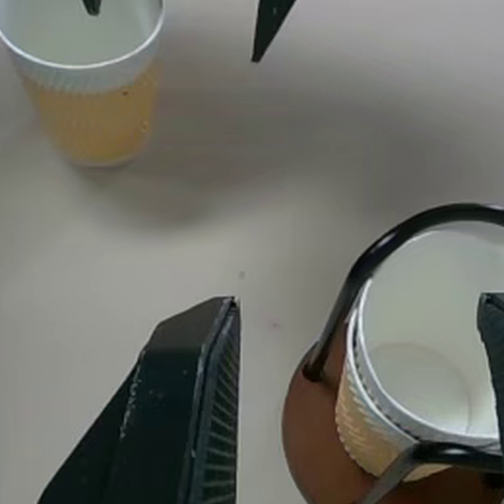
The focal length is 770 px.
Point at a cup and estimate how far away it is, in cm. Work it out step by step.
Location: (88, 70)
Edges: (26, 87), (162, 20)
Span in the image = sqrt((162 - 26)**2 + (87 - 20)**2) = 152 px
Physical span ~ 6.5 cm
Distance from the camera = focal length * physical span / span in the image = 770 * 6.5 / 152 = 32.9 cm
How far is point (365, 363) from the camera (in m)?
0.245
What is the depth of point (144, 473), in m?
0.066
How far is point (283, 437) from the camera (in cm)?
32.9
